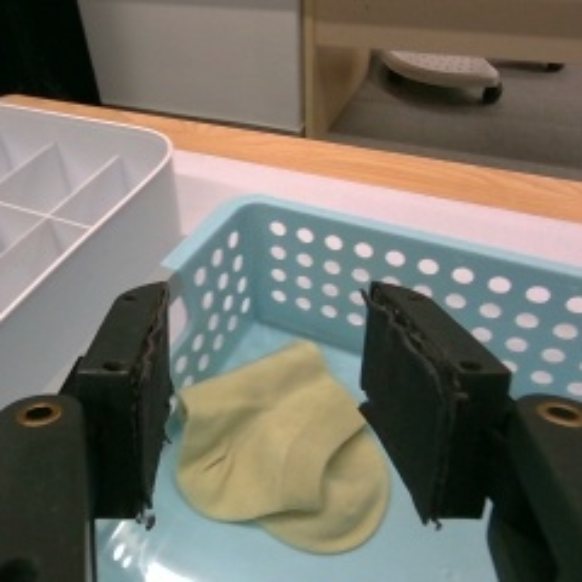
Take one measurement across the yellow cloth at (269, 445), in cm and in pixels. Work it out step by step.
Real size ≈ 8.5 cm
Edge pixels: (238, 370), (313, 551)
Size in the image = √((313 - 238)² + (551 - 370)²) = 196 px
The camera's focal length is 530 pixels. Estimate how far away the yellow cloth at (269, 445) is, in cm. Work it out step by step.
Distance from the camera = focal length × real size / size in the image = 530 × 8.5 / 196 = 23.0 cm
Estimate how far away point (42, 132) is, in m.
0.39
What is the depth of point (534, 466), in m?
0.06
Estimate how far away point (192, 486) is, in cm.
23.9
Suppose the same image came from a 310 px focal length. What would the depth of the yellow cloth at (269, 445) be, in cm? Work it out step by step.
Distance from the camera = focal length × real size / size in the image = 310 × 8.5 / 196 = 13.4 cm
